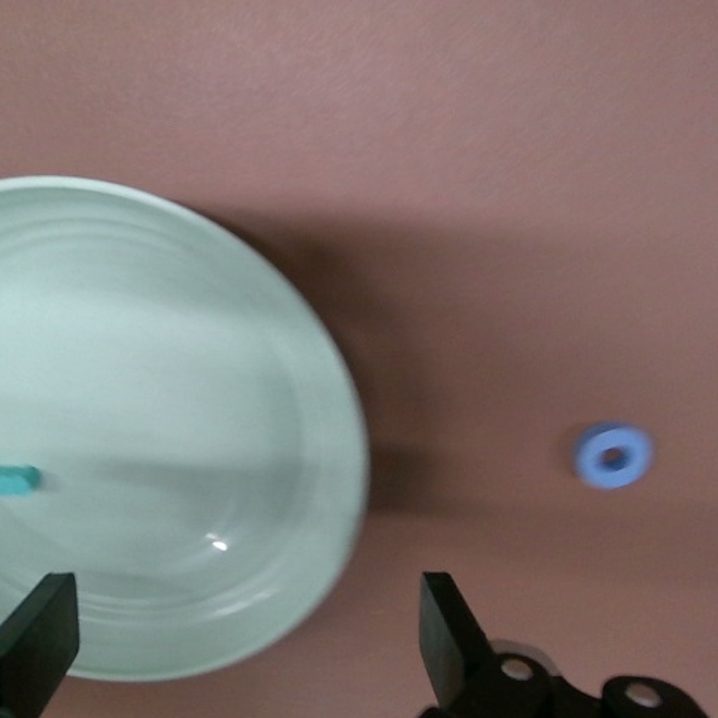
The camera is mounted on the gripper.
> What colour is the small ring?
Light blue
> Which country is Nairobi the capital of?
Kenya
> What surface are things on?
They are on a plain, brownish-pink surface.
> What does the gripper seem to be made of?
Black plastic or metal
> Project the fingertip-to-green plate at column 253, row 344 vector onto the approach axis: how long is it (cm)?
5.1 cm.
